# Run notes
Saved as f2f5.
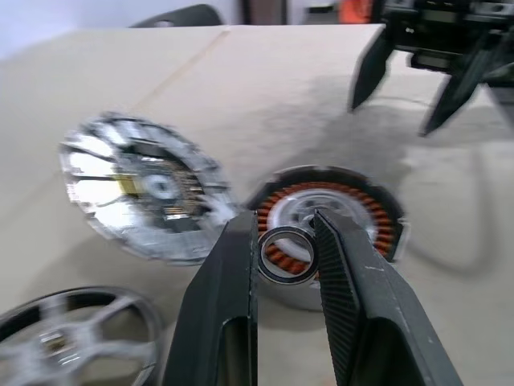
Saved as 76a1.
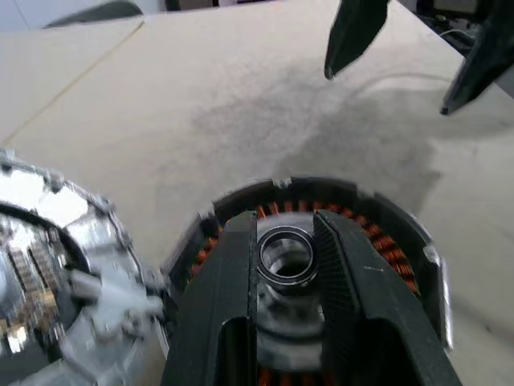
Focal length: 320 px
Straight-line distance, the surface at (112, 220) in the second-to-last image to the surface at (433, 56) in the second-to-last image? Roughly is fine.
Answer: That's roughly 232 mm.
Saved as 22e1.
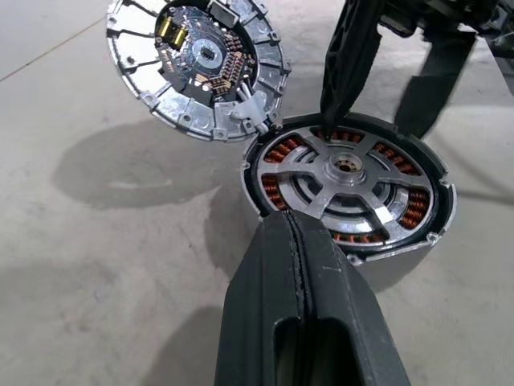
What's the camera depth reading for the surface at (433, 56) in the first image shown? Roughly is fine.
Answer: That's 220 mm.
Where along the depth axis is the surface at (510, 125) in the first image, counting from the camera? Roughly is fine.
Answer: Estimated at 274 mm.
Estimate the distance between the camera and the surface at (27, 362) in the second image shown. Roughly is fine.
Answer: Around 79 mm.
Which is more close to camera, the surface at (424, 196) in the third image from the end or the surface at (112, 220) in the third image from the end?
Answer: That would be the surface at (112, 220) in the third image from the end.
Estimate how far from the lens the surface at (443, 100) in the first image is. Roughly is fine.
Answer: That's 192 mm.
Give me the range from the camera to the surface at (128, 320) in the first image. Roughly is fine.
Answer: It's 159 mm away.
